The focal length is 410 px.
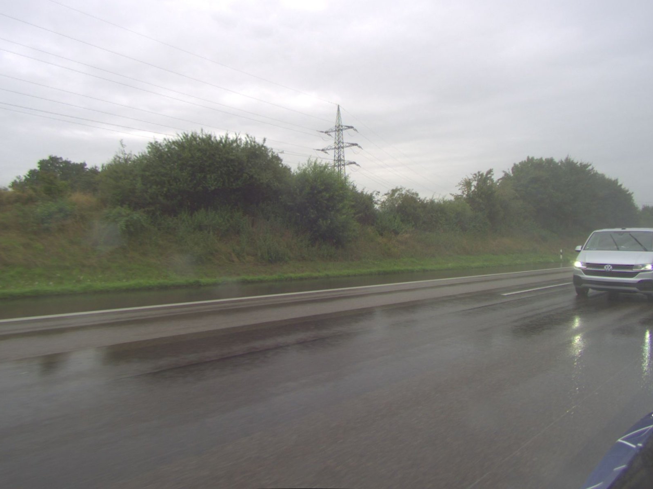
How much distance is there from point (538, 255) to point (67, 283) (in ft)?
125

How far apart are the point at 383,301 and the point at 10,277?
11.4 m

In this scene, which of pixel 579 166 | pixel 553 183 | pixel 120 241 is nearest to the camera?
pixel 120 241

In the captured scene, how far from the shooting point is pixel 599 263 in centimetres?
1143

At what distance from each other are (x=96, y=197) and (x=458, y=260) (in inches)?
909

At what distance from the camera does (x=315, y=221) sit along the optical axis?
79.3 ft

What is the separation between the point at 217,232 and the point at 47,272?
8004mm

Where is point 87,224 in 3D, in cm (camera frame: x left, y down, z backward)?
(1019, -82, -1672)

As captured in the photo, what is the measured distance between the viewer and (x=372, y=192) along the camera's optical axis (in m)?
30.4

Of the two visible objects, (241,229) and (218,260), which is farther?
(241,229)

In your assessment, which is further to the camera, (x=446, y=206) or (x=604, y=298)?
(x=446, y=206)

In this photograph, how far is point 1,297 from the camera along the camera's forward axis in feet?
32.5

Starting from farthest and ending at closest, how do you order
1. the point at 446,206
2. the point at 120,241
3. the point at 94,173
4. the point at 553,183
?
1. the point at 553,183
2. the point at 446,206
3. the point at 94,173
4. the point at 120,241

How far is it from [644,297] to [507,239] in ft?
98.4

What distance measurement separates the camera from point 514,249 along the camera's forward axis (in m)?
37.5

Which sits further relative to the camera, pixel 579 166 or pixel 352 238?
pixel 579 166

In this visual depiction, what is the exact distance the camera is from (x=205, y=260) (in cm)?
1737

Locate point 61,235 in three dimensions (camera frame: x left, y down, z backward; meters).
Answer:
(10.21, -0.34, -15.08)

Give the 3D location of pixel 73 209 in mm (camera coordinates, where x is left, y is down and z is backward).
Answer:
(10784, -1441, -16712)

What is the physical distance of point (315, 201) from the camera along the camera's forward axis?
23.8m

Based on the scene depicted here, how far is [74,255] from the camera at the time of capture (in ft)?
47.0

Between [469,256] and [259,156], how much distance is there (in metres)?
17.5

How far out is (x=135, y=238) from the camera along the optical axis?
17.0 metres
